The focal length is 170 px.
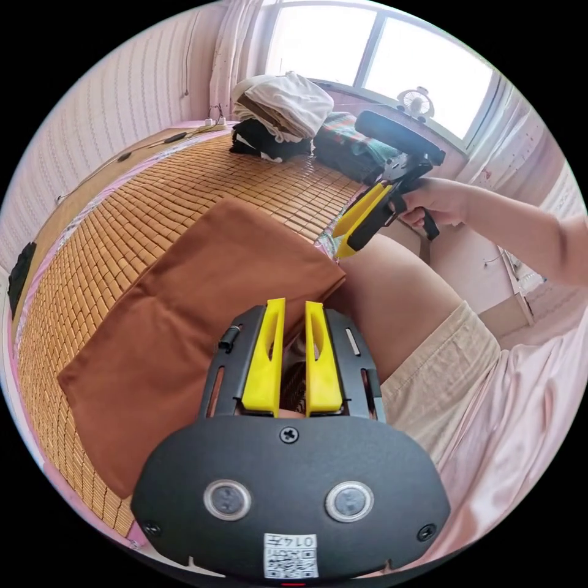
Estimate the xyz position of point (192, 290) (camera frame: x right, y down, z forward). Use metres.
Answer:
(-0.171, -0.016, 0.253)

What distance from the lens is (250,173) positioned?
0.467m

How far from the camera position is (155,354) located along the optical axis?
0.655 feet

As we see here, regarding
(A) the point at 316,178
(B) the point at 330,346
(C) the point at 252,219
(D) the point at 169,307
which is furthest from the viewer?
(A) the point at 316,178

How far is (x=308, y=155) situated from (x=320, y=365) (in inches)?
33.45

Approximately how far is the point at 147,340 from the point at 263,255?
0.246 meters

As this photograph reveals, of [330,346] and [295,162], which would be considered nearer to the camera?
[330,346]

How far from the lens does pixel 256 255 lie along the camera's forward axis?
0.298m

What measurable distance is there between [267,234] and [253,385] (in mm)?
304

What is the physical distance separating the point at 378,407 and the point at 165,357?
273 mm

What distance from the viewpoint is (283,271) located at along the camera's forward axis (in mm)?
292

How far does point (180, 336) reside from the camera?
0.219 meters

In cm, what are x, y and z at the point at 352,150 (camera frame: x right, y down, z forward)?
(20.8, -55.0, 46.7)

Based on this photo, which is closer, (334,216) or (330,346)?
(330,346)

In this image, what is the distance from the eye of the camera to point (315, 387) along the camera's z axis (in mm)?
66

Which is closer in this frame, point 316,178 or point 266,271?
point 266,271

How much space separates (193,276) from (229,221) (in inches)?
5.39

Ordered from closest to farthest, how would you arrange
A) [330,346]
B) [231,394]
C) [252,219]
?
[231,394]
[330,346]
[252,219]

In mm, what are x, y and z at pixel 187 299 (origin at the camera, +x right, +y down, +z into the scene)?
(-176, -1, 244)

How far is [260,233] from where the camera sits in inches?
12.46

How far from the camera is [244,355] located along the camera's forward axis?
0.078m

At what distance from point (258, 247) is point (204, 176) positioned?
42.5 cm

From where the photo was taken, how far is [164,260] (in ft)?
0.867
